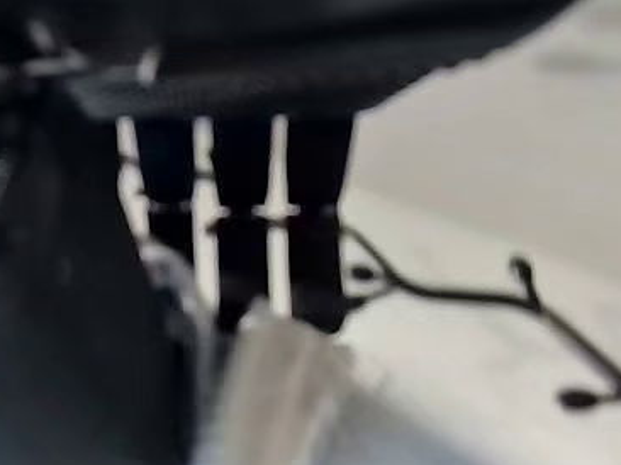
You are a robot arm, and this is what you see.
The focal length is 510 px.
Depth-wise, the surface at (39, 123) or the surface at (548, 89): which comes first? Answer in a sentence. Between the surface at (39, 123) and the surface at (548, 89), the one closer to the camera is the surface at (39, 123).
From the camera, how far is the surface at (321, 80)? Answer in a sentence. Relative to the camera, the surface at (321, 80) sits at a depth of 72 mm.
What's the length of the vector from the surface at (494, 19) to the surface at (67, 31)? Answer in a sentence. The straight-line distance between the surface at (494, 19) and the surface at (67, 31) is 49 mm.
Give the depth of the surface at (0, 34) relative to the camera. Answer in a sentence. Looking through the camera, the surface at (0, 34) is about 49 mm away.
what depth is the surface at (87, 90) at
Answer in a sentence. The picture puts the surface at (87, 90) at a depth of 59 mm.
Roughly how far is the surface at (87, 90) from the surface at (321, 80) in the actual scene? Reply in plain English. Straight-line distance, the surface at (87, 90) to the surface at (321, 80): 32 mm.
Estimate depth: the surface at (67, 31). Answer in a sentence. The camera sees the surface at (67, 31) at a depth of 51 mm.
